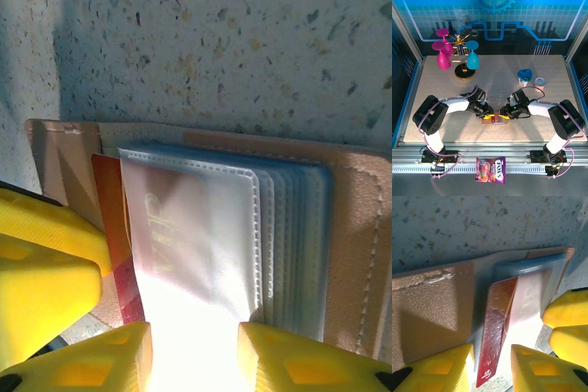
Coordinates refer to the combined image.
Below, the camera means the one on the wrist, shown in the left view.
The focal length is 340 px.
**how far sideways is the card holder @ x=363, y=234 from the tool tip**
right 1.4 in

